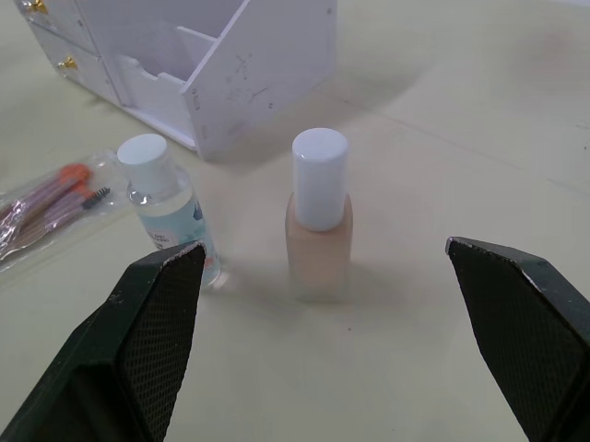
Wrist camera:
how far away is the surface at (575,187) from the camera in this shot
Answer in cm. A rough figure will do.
29
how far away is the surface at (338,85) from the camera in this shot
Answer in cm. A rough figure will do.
40
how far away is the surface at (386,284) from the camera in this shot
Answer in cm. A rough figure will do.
23
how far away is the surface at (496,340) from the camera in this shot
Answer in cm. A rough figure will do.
8
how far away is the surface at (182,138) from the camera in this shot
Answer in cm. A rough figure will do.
31
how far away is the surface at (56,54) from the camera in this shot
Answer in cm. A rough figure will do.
39
